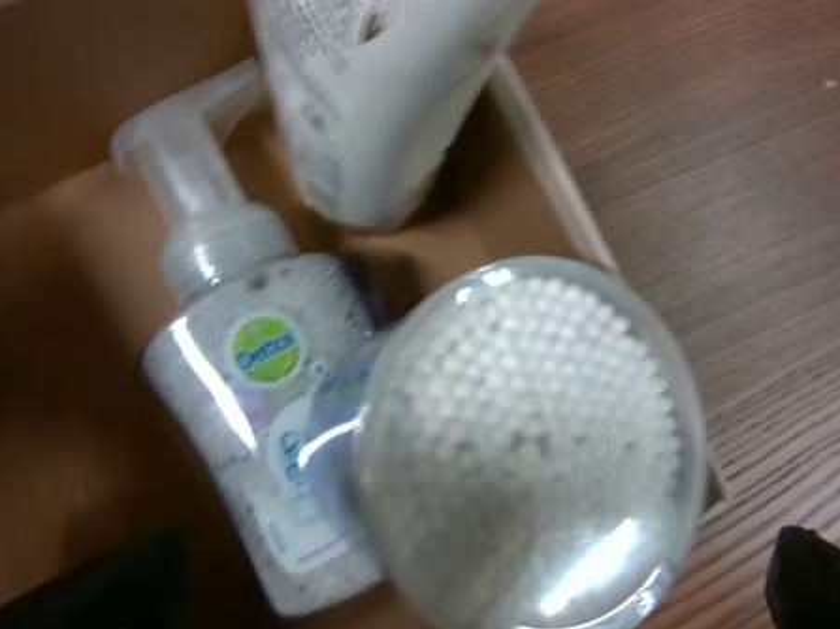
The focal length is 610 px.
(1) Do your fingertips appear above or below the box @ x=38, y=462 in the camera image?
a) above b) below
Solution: b)
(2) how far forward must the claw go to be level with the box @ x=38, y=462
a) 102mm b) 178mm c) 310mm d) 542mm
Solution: a)
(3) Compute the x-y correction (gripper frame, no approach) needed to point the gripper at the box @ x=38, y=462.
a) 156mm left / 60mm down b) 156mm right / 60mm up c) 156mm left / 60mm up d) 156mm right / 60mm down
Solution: a)
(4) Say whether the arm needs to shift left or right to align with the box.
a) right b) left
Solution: b)
